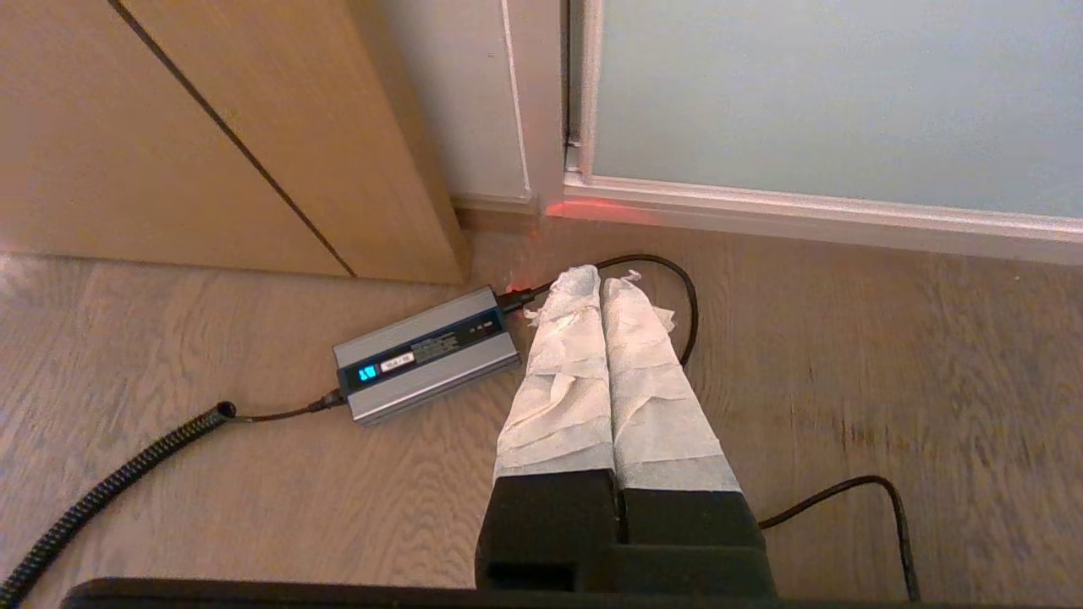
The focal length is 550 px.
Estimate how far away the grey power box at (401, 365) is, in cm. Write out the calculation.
Real size ≈ 22.2 cm
Opposite edges: (341, 390), (505, 325)
Size in the image = sqrt((505 - 341)^2 + (390 - 325)^2) = 176 px
Distance from the camera = focal length * real size / size in the image = 550 * 22.2 / 176 = 69.4 cm
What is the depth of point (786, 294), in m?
0.774
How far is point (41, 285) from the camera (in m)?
0.822
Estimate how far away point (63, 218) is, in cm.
68.2
